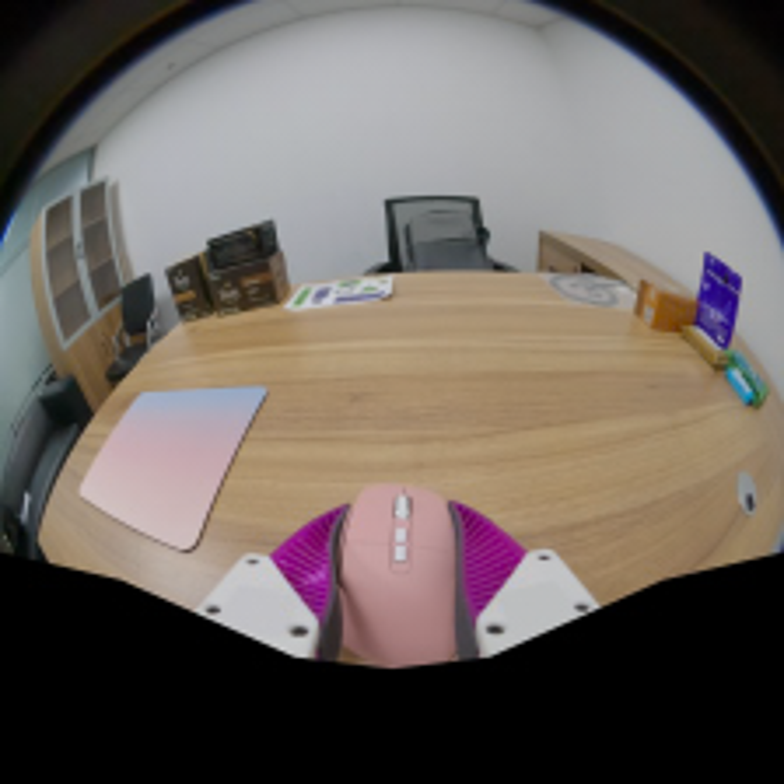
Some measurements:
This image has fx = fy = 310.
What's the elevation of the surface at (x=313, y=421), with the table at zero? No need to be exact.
0 inches.
